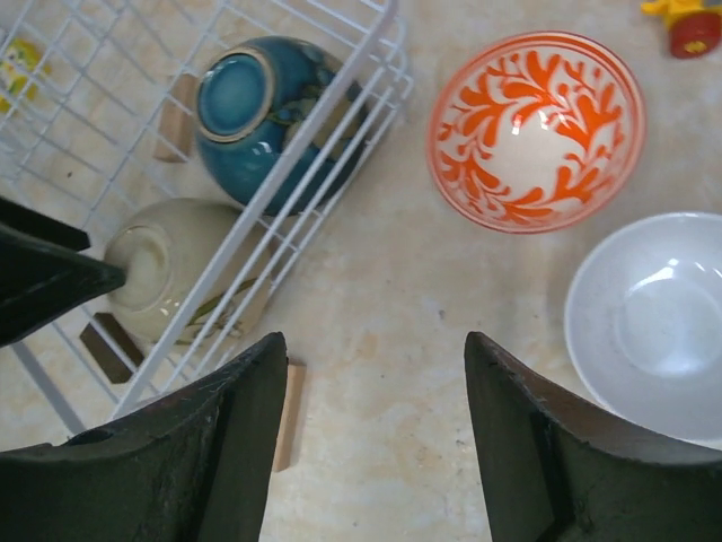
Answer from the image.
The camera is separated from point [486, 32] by 13 in.
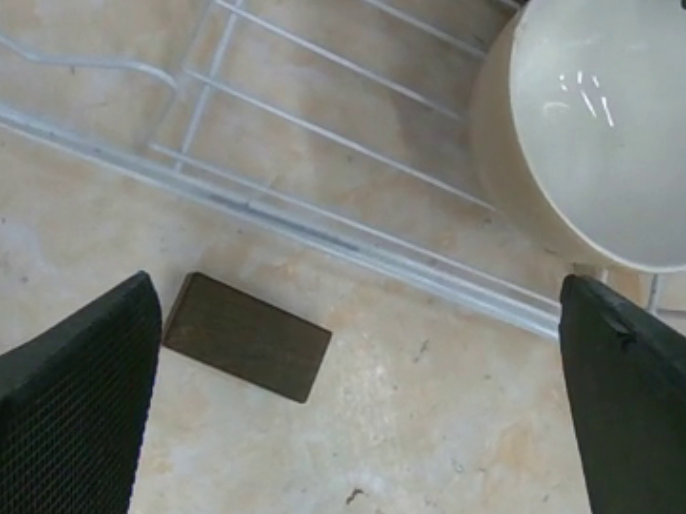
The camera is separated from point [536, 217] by 11 in.
